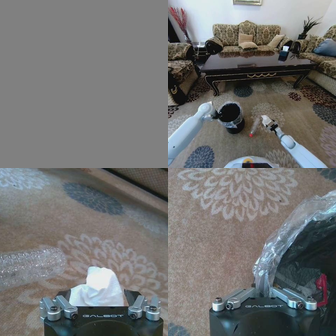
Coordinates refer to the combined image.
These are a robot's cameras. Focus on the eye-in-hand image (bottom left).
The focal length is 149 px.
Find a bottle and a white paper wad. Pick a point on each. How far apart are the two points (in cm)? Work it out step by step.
Bottle: pixel (13, 267), depth ≈ 24.0 cm
White paper wad: pixel (98, 289), depth ≈ 26.7 cm
Offset in the image plane ≈ 14.5 cm
Depth offset = 26.7 - 24.0 = 2.7 cm
Total distance = √(offset in the image plane² + depth offset²) = √(14.5² + 2.7²) = 14.7 cm
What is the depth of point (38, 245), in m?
0.377
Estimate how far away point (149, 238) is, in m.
0.684
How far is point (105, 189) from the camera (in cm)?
106.6
